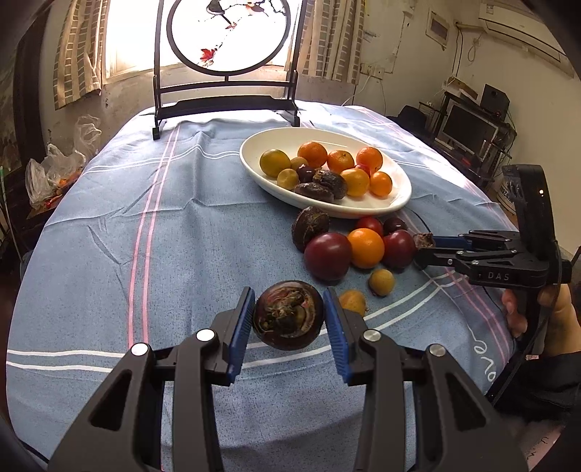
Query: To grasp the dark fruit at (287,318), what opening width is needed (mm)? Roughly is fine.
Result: 35
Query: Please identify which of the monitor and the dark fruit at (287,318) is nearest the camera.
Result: dark fruit
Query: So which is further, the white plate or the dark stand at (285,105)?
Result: dark stand
